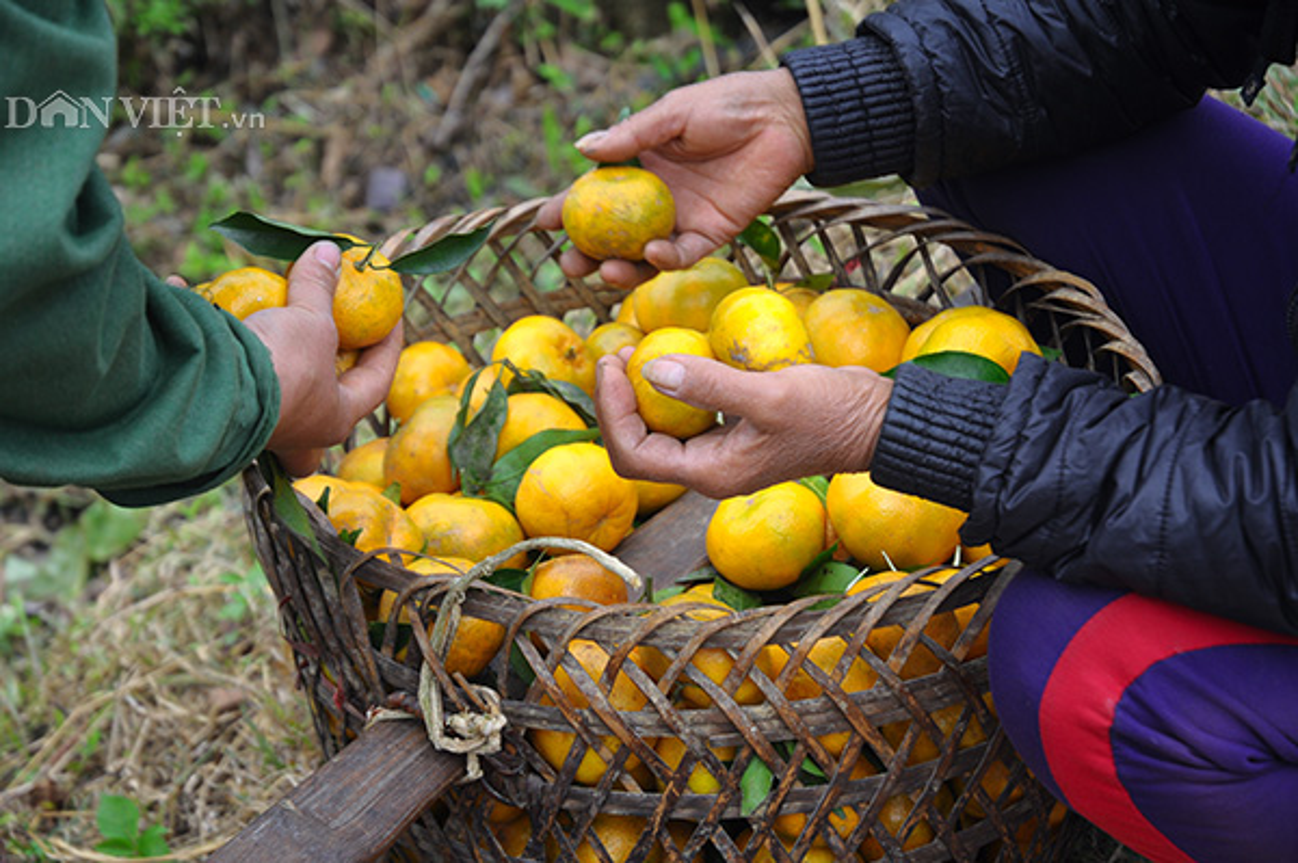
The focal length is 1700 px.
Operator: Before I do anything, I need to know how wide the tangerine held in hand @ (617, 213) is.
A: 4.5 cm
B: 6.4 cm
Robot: B
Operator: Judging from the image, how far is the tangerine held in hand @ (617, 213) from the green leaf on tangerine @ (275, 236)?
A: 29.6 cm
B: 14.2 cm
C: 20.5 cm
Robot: C
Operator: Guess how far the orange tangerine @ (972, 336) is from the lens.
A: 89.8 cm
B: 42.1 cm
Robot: A
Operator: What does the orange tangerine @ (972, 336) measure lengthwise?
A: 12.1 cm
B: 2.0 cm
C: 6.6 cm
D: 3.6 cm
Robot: C
